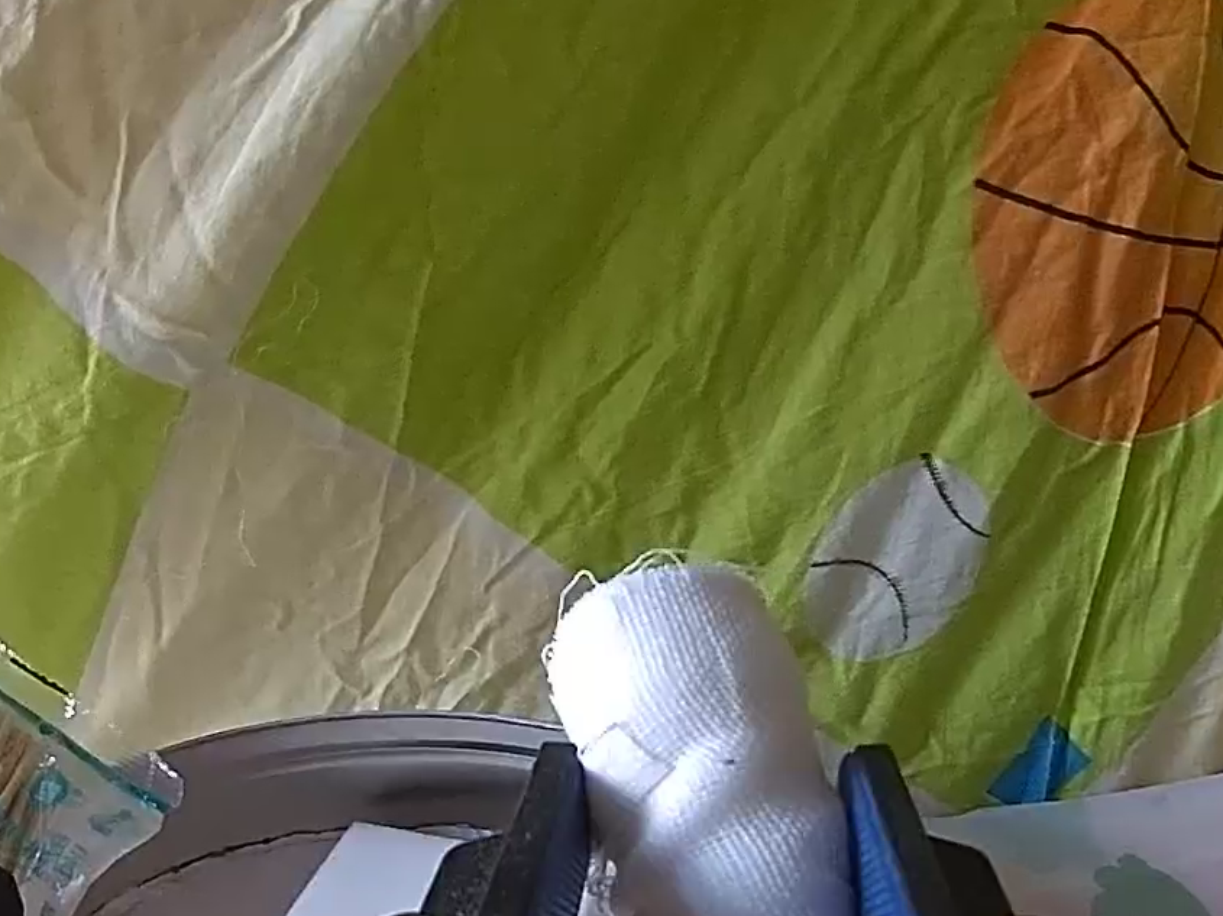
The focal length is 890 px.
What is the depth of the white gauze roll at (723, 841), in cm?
11.7
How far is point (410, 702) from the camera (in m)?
0.297
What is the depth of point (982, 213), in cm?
24.6
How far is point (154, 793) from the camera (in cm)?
15.6
